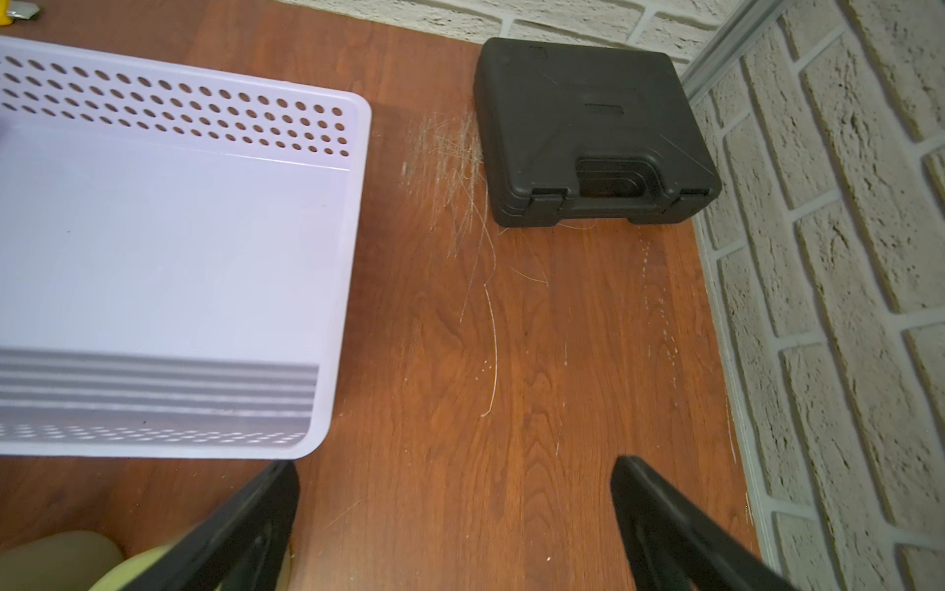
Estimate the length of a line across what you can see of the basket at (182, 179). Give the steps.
True span ≈ 26.2 cm
Edge pixels: (178, 457), (185, 66)
Span in pixels = √((185 − 178)² + (457 − 66)²) = 391 px
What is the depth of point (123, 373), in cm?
24.9
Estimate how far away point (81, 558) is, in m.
0.21
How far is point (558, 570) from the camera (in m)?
0.26
